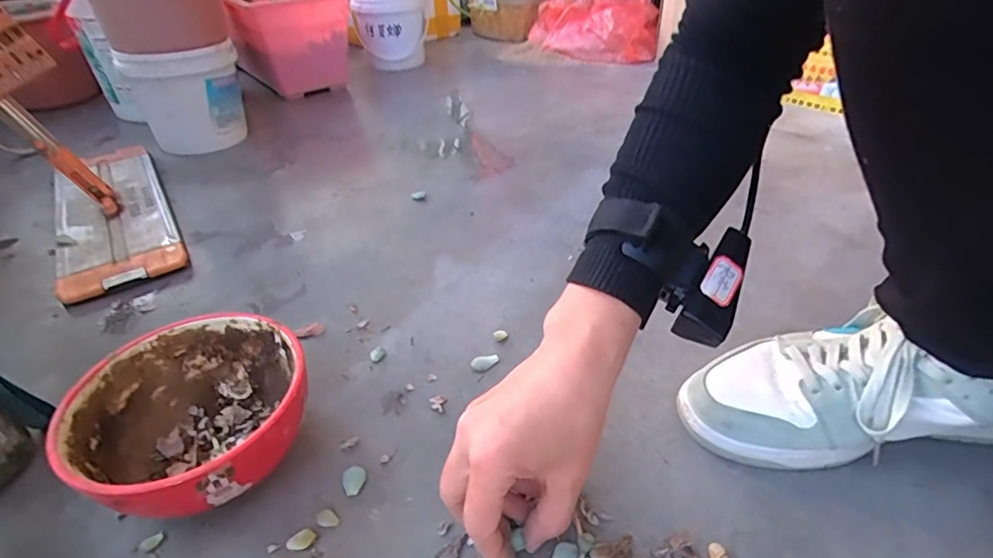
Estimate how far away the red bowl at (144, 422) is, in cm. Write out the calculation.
Edges: (50, 419), (302, 419)
Physical size ≈ 17.0 cm
Size in the image = 302 - 50 = 252 px
Focal length ≈ 530 px
Distance = focal length * physical size / size in the image = 530 * 17.0 / 252 = 35.8 cm
